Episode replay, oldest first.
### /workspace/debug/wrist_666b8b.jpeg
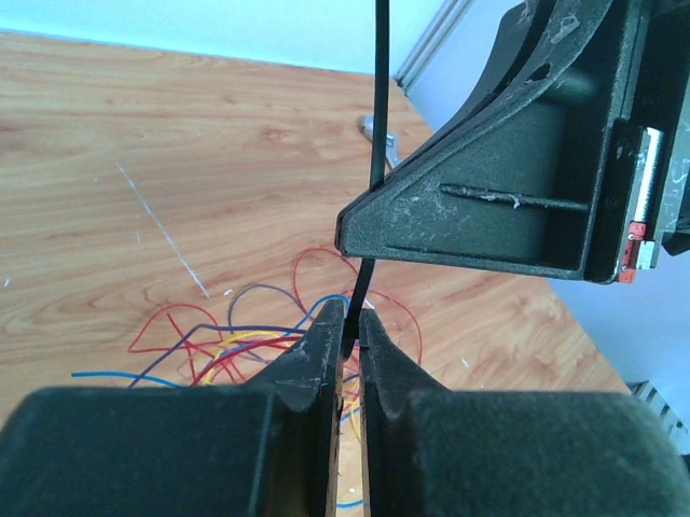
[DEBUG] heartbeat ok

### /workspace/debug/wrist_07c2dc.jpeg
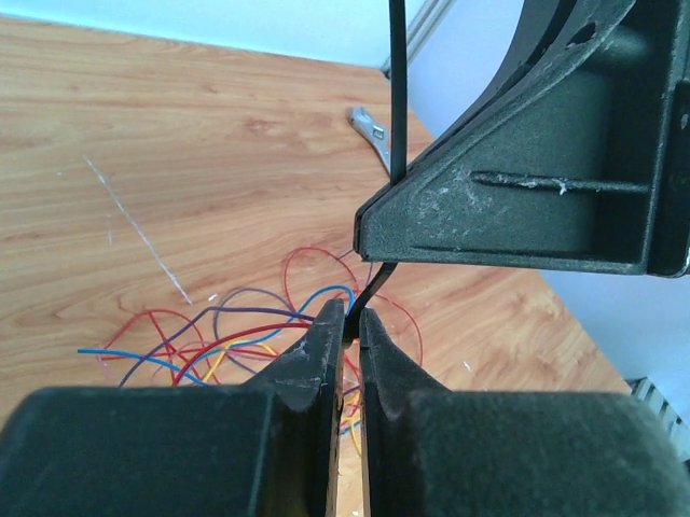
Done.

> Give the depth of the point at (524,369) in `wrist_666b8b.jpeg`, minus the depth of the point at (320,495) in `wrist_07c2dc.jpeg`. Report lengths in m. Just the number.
0.480
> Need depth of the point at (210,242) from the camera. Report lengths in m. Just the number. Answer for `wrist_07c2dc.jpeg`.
0.388
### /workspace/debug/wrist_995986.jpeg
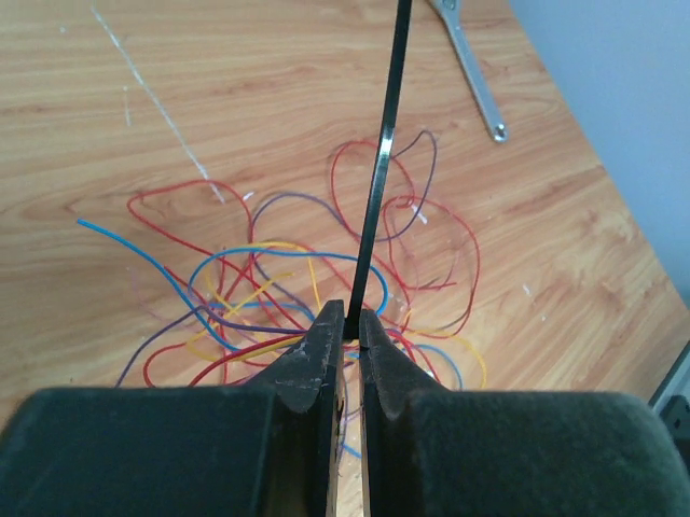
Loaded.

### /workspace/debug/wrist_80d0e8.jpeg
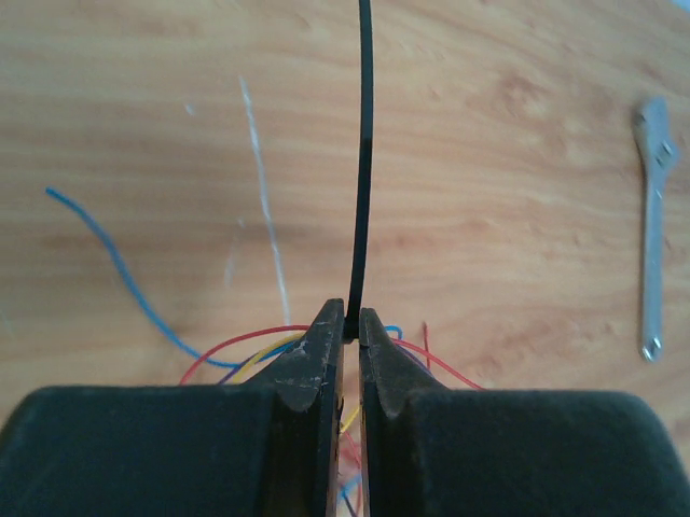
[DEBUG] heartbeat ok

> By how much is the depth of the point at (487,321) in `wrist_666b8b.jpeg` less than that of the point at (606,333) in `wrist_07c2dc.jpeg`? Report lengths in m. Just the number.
0.141
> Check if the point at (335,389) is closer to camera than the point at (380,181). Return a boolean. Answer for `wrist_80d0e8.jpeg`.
true
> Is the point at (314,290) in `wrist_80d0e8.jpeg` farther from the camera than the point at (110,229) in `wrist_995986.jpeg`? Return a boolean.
false
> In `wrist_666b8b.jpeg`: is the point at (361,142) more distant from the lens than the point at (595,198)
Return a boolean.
true
